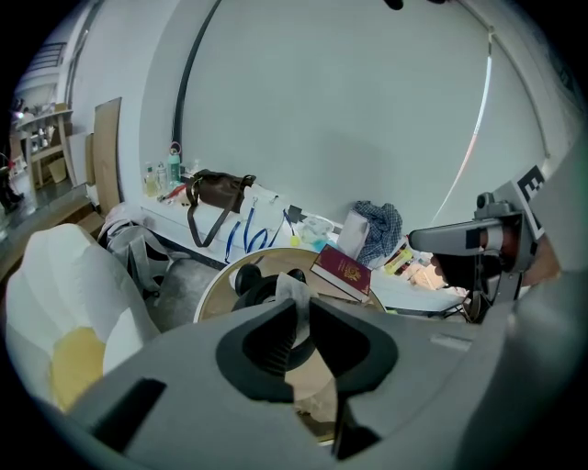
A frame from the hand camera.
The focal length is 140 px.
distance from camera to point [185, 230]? Roughly 669 mm
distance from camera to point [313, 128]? Roughly 553 mm
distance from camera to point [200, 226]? Roughly 637 mm
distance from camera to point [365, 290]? Roughly 440 mm
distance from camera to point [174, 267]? Roughly 711 mm
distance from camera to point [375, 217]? Roughly 629 mm
